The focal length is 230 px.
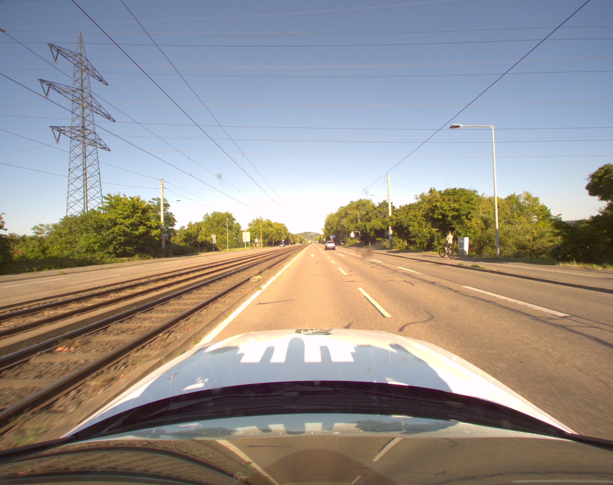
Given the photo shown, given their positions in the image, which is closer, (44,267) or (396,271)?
(396,271)

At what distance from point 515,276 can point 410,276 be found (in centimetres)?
396

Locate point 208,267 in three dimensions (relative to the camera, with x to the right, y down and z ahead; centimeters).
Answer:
(-727, 187, 1628)

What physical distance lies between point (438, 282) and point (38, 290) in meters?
15.7

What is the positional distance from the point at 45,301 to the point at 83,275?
10.7 meters

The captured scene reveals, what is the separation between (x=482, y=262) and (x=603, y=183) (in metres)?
5.58

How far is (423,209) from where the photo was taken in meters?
29.2

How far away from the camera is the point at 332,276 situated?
10065 millimetres

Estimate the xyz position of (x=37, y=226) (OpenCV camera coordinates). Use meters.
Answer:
(-26.98, -1.38, 22.66)

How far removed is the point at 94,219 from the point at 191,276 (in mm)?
19615

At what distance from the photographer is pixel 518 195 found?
4245 cm

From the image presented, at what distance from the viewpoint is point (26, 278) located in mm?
14618

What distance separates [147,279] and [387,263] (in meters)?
13.6

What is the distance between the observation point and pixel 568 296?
5893mm

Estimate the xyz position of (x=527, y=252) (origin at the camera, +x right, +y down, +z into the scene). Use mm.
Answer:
(17593, 902, 18648)

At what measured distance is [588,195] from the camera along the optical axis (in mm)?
9539

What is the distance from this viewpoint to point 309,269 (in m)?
12.7

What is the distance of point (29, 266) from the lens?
17.4 metres

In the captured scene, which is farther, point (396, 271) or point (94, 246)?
point (94, 246)

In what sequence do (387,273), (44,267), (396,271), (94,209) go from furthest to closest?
(94,209) > (44,267) > (396,271) > (387,273)

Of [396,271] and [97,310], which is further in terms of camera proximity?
[396,271]

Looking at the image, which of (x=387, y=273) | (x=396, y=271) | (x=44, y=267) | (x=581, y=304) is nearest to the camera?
(x=581, y=304)

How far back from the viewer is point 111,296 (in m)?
7.98
